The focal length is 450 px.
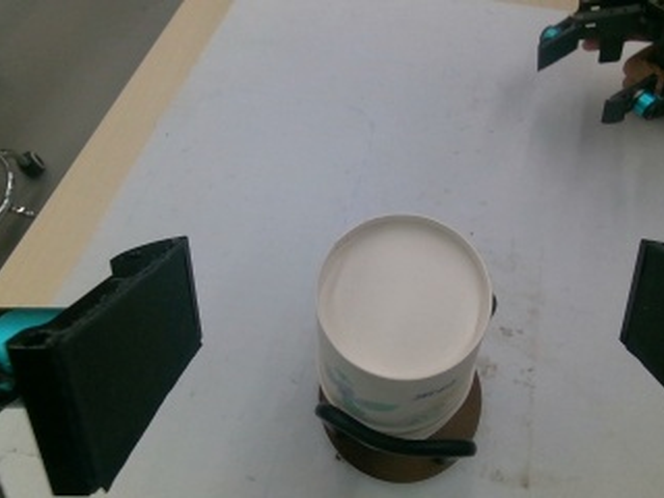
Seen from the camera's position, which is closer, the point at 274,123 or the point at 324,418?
the point at 324,418

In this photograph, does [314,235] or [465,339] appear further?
[314,235]

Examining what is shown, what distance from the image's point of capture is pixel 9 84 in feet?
4.62

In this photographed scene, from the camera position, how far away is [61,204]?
42.7 cm

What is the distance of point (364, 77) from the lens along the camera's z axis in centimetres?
44.5

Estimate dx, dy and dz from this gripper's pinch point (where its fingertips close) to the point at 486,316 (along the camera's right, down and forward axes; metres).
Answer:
(0.028, 0.013, 0.022)

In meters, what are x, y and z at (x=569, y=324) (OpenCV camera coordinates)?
(0.173, 0.055, 0.314)

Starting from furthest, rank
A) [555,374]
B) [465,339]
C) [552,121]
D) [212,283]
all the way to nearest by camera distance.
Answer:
[552,121]
[212,283]
[555,374]
[465,339]

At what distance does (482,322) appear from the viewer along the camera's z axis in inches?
5.28

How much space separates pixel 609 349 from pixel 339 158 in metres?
0.26

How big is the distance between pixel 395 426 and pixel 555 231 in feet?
0.83

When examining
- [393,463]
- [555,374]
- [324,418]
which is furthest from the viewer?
[555,374]

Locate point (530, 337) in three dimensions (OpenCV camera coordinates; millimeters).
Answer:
(143, 63, 313)

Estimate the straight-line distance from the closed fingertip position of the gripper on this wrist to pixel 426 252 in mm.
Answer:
37

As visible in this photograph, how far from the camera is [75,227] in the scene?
0.41 metres

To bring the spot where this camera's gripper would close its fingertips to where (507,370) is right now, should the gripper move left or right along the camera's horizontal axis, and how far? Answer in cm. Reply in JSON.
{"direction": "right", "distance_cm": 10.3}

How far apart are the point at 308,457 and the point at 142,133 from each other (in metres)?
0.34

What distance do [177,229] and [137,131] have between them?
135 millimetres

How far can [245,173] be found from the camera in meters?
0.40

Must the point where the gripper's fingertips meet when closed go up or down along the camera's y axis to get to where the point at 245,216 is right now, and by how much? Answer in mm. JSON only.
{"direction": "up", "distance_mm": 34}

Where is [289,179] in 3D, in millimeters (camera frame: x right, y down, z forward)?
(-36, -60, 396)

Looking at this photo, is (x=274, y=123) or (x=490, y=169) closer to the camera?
(x=490, y=169)

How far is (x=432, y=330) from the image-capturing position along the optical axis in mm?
135

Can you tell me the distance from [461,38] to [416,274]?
15.95 inches

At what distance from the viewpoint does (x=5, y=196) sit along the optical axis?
1.12 metres

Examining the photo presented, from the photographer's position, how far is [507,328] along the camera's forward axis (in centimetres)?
31.8

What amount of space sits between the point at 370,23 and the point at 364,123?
0.462 feet
